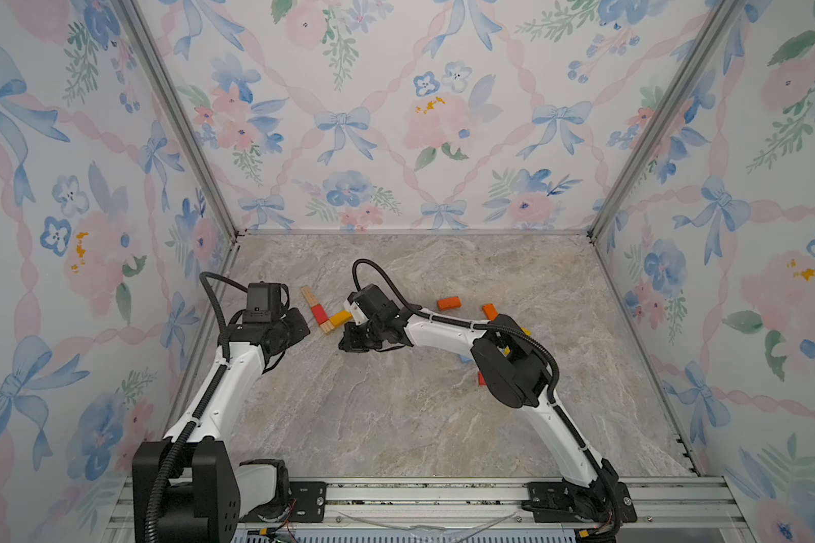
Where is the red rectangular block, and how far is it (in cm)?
(319, 314), 103.5 cm
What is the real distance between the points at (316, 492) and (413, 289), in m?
0.558
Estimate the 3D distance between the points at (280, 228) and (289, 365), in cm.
50.5
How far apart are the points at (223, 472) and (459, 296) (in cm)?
78.6
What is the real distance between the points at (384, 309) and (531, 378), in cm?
33.0
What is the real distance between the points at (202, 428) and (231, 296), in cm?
68.8
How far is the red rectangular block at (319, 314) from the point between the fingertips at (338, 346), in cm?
11.7
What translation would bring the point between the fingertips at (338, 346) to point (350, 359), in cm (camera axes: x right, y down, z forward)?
3.1, 3.1, -1.1
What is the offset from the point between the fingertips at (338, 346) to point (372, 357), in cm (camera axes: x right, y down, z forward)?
8.7, 2.6, -0.6
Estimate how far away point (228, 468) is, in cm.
43.2
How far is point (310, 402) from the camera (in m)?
0.887
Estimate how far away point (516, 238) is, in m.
1.228
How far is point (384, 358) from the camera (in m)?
0.960
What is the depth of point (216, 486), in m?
0.405
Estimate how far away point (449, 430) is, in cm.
85.0
